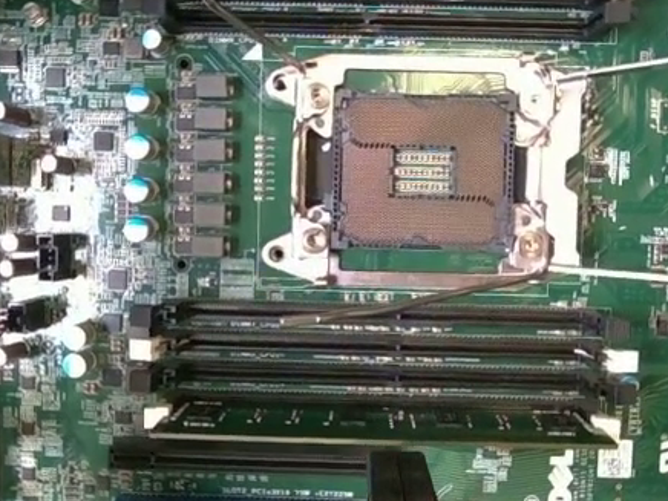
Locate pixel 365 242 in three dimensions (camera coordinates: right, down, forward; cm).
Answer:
(1.0, -0.3, 19.9)

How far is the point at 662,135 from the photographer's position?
194 mm

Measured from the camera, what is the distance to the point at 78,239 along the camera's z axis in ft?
0.674

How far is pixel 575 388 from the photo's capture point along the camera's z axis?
7.63 inches

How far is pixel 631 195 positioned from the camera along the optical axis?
19.6 centimetres

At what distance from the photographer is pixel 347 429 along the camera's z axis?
181mm

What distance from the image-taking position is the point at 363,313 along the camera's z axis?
0.199 meters

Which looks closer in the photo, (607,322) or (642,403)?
(607,322)

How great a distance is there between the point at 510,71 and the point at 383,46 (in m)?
0.042

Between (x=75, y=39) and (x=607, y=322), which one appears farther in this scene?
(x=75, y=39)

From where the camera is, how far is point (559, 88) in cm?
18.6

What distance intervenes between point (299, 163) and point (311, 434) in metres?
0.084

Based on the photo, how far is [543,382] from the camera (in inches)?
7.68

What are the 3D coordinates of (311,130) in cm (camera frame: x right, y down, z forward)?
(-0.7, -3.9, 19.8)

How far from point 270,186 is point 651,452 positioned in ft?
0.514

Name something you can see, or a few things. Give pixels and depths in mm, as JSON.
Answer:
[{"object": "ram", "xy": [322, 415], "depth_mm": 190}, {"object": "empty processor socket", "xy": [420, 166], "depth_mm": 198}]

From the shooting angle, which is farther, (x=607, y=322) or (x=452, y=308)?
(x=452, y=308)

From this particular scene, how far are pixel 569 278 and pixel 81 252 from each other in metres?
0.164
